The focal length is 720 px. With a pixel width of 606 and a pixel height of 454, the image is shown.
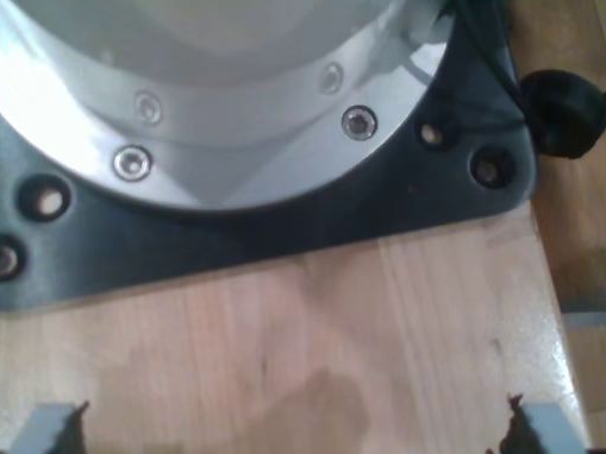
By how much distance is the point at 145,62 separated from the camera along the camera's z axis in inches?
3.57

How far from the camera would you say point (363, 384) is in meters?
0.183

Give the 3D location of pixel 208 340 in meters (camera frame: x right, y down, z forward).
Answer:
(-0.023, 0.028, 0.181)

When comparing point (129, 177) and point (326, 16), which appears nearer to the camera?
point (326, 16)

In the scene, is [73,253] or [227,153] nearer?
[227,153]

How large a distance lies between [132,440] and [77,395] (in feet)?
0.056

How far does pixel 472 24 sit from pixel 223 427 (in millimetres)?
110

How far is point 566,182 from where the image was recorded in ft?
3.581

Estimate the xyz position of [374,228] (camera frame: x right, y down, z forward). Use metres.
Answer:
(0.018, 0.000, 0.185)

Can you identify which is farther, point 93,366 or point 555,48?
point 555,48

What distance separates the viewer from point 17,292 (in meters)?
0.173

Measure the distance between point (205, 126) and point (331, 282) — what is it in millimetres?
80

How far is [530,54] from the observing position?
3.651ft

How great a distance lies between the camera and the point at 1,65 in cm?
16.5

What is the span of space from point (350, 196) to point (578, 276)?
0.989 meters

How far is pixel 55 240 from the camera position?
176 mm

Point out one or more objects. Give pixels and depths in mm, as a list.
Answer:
- black base plate (231, 243): 164 mm
- wooden tabletop (349, 350): 184 mm

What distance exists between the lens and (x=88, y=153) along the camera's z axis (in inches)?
6.40
